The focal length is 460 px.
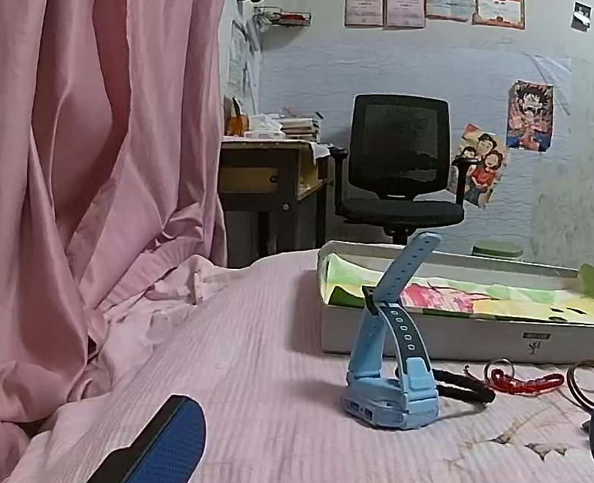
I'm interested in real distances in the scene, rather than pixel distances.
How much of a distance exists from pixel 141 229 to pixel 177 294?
0.151 metres

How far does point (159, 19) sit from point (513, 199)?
1.908 m

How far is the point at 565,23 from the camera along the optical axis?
194.2cm

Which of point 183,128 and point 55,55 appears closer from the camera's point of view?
point 55,55

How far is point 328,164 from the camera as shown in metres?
1.908

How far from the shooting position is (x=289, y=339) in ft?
1.128

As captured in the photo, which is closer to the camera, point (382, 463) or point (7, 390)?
point (382, 463)

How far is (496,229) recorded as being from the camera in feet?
7.168

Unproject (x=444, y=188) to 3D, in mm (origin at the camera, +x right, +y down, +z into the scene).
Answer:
(654, -241, 2000)

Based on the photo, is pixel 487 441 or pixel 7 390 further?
pixel 7 390

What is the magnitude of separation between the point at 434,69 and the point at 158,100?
1.634m

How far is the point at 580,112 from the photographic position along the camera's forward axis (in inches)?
79.17

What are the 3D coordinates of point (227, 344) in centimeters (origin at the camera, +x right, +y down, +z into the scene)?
(-5.2, 7.3, 33.0)

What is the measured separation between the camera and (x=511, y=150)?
6.921ft

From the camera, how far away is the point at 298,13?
2.093 metres

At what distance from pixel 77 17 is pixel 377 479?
548 millimetres

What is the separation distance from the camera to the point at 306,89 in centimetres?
219.9

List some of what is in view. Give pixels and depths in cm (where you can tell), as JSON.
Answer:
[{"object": "shallow grey box", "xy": [504, 342], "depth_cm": 30.7}, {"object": "blue watch", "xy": [394, 364]}, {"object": "black clip", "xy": [462, 388], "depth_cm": 24.2}, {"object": "red bracelet", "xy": [512, 384]}]
